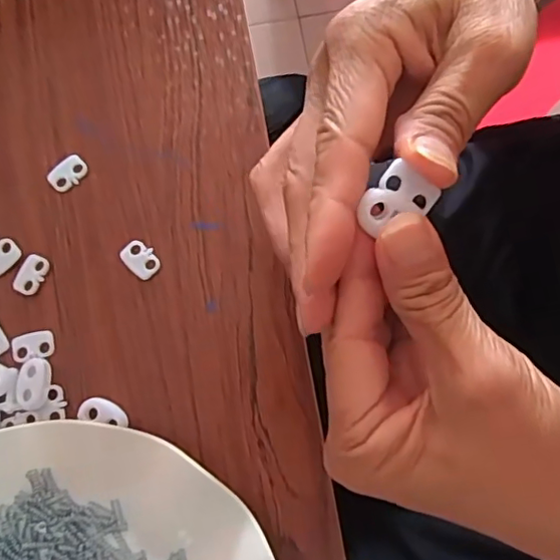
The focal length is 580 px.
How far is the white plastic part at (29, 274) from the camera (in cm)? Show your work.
Endpoints: (40, 256), (22, 294)
Physical size ≈ 2.0 cm
Apparent size = √((40 − 22)² + (294 − 256)²) = 42 px
Depth = focal length × physical size / apparent size = 580 × 2.0 / 42 = 27.6 cm
